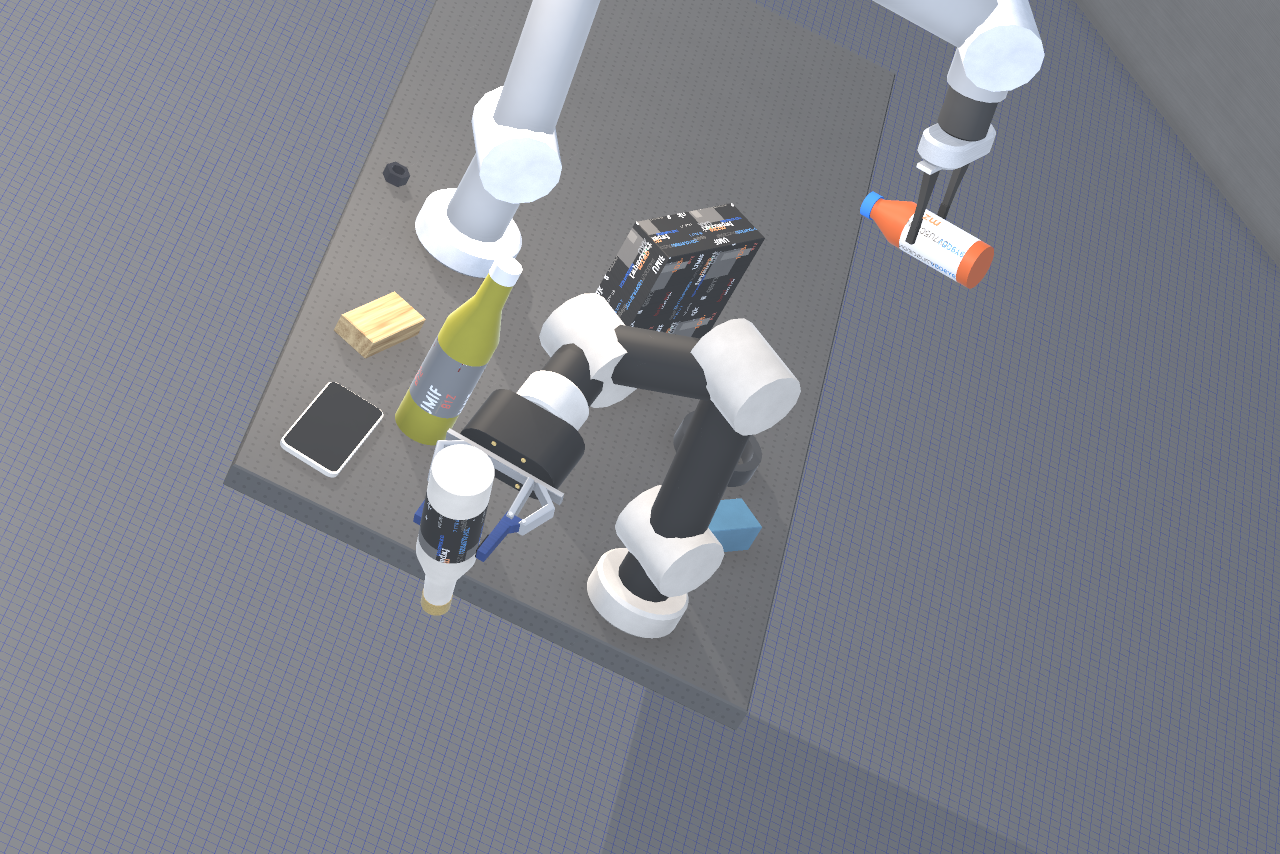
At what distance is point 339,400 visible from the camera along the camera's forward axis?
4.277 m

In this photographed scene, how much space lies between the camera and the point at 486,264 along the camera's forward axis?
455.4 centimetres

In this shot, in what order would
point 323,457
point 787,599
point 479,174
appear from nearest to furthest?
1. point 323,457
2. point 479,174
3. point 787,599

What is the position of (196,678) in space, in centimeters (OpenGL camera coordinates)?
(-54.6, -31.0, -502.6)

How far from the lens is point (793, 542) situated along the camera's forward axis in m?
5.788

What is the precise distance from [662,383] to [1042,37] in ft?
10.978

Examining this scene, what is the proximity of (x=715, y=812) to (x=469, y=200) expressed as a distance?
3.566ft

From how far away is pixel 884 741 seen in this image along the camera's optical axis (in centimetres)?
553.8

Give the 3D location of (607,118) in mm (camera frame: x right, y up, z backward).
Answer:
(-39, 374, -4942)

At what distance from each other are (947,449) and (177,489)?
136.6 centimetres

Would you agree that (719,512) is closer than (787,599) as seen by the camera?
Yes

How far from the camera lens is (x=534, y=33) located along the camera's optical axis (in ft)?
14.441

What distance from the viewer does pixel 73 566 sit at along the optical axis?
508.0 cm

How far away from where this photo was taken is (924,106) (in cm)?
688.7

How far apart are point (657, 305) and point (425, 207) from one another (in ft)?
1.035

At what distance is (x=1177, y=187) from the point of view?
7.065 m

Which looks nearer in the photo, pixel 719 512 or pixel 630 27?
pixel 719 512
